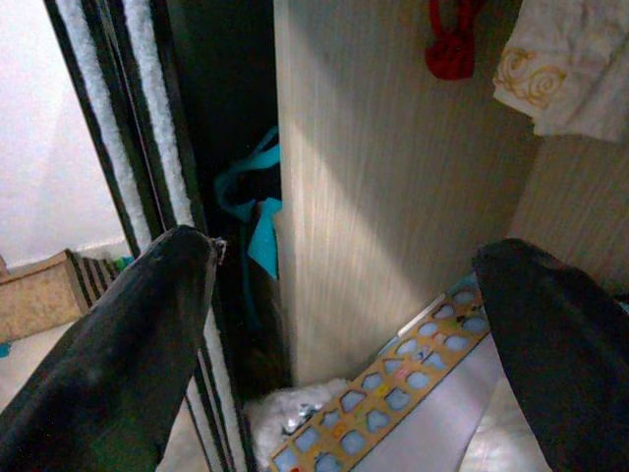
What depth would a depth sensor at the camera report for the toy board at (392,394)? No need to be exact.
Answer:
Its depth is about 19 in.
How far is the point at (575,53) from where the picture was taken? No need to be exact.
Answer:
Depth: 10 in.
